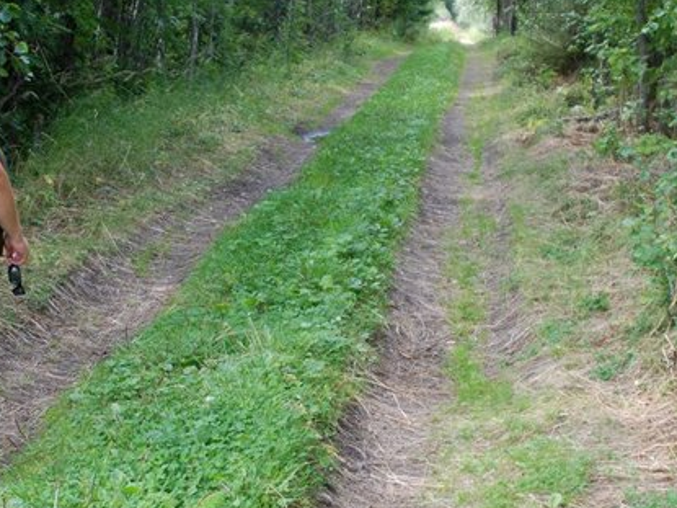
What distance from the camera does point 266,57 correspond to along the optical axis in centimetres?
2001

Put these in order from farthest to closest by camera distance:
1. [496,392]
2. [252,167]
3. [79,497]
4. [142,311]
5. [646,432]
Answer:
[252,167] → [142,311] → [496,392] → [646,432] → [79,497]

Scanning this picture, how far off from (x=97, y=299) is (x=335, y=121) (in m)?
9.54

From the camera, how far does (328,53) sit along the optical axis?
2473 centimetres

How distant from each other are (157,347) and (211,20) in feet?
38.0

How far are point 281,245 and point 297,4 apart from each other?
1760 cm

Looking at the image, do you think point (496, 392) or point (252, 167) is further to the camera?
point (252, 167)

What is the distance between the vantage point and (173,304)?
6.45 metres

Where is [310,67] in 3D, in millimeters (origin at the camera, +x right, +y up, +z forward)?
(-646, 4311, 21122)

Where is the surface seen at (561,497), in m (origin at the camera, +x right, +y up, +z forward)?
(0.91, -1.00, 3.95)

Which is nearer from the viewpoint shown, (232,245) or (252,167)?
(232,245)

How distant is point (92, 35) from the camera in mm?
10991

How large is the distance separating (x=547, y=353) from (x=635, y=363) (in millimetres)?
665

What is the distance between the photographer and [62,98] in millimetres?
10388

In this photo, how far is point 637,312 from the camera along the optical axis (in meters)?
5.73

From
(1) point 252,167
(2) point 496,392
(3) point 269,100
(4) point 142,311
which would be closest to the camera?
(2) point 496,392

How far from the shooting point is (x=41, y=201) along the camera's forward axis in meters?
7.94

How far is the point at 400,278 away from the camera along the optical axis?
23.7 ft

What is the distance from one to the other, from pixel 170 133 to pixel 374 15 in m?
29.8

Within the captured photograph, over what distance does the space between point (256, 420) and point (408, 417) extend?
1.07 metres

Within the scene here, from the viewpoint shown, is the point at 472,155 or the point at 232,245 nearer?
the point at 232,245

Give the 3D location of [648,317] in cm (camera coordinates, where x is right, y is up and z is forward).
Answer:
(176, -35, 542)

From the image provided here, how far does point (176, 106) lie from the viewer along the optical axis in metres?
12.5
